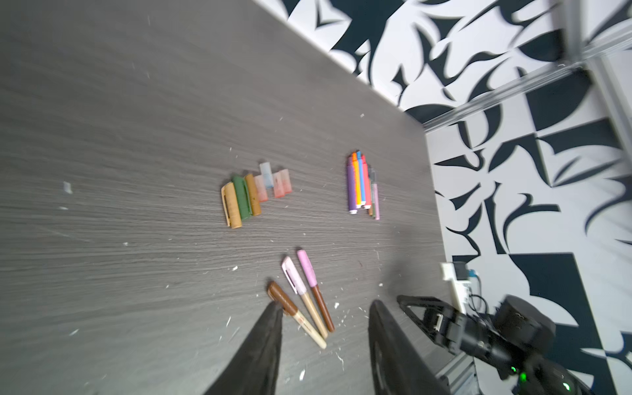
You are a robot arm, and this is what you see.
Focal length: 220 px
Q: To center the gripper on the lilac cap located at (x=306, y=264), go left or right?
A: left
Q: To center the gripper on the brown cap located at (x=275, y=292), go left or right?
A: left
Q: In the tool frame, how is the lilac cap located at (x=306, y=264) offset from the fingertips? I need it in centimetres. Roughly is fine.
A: left by 3, down by 17, forward by 20
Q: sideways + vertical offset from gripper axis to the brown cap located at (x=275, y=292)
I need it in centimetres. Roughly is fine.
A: left by 7, down by 17
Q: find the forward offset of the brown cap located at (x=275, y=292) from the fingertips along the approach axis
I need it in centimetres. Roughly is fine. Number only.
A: 15
